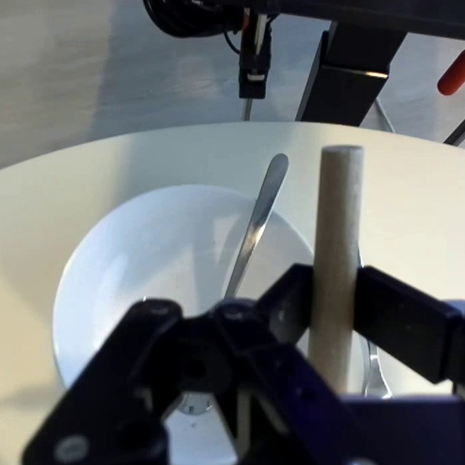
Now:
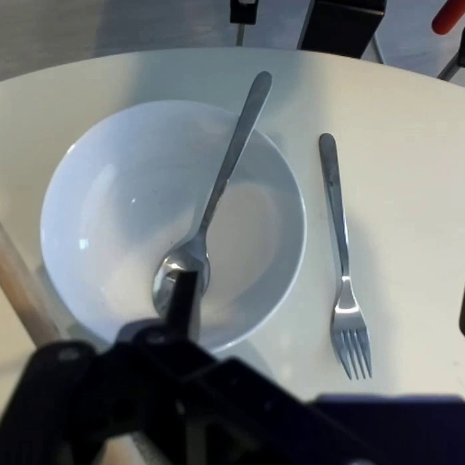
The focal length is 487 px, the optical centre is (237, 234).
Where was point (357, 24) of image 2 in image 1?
[361, 87]
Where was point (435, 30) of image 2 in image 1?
[440, 91]
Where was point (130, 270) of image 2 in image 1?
hidden
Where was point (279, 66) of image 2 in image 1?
[289, 140]
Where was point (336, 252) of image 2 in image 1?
hidden
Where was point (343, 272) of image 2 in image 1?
[370, 350]
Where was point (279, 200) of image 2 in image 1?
hidden
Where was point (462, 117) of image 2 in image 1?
out of view
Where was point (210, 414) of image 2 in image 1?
on the gripper
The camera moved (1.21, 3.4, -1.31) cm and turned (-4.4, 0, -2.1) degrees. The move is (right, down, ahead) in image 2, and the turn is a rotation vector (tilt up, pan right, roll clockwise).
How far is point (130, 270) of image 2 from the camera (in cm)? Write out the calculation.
Same point in image 1: hidden, so can't triangulate
Estimated depth: about 36.0 cm
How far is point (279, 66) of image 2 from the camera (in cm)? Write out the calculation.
Same point in image 1: (289, 140)
Lens distortion: small
With the camera's turn undone = (289, 140) rotated by (4.4, 0, 2.1) degrees = (294, 103)
Shift in y = 103 - 66 = 37 px
Pixels from centre = 103 - 234 = -131 px
Depth = (focal length * move down - pixels from centre * move ahead) / shift = (487 * 3.4 - (-131) * (-1.31)) / 37 = (1655.8 - 171.61) / 37 = 1484.19 / 37 = 40.1 cm
